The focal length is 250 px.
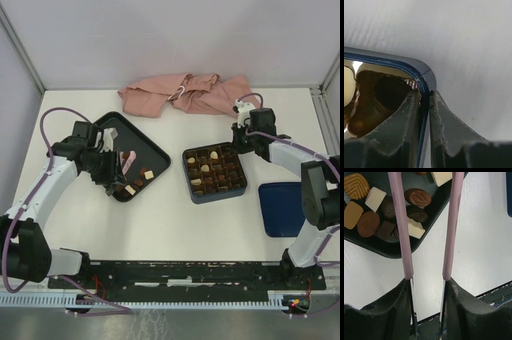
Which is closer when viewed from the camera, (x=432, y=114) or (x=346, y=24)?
(x=432, y=114)

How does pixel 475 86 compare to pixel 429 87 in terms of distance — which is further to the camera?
pixel 475 86

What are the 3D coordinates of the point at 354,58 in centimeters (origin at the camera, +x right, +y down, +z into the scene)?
(-4.4, -1.5, 14.8)

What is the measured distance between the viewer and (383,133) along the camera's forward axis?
84 mm

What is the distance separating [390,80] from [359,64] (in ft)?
0.12

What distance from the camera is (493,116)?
196 millimetres

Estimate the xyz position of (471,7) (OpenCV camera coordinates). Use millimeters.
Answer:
(33, -58, 187)

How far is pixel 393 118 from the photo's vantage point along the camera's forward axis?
9.9 cm

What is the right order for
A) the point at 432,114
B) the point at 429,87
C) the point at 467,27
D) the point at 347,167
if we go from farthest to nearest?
1. the point at 467,27
2. the point at 429,87
3. the point at 432,114
4. the point at 347,167

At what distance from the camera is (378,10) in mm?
195

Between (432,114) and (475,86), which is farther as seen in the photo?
(475,86)

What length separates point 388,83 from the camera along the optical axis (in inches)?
7.09

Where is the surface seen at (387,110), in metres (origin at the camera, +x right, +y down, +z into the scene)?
(-0.029, 0.019, 0.182)

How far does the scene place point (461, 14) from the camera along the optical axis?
0.617 feet

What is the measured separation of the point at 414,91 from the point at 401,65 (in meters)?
0.02

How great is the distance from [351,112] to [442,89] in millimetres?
70

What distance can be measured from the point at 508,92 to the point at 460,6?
0.07 meters

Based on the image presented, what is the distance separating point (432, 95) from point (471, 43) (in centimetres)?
7.5

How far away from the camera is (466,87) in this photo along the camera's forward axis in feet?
0.64

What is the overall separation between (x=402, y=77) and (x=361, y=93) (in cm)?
4.6

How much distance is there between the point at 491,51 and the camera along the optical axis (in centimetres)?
18.9

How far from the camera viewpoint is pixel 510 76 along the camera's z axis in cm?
19.0

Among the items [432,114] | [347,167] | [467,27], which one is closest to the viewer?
[347,167]
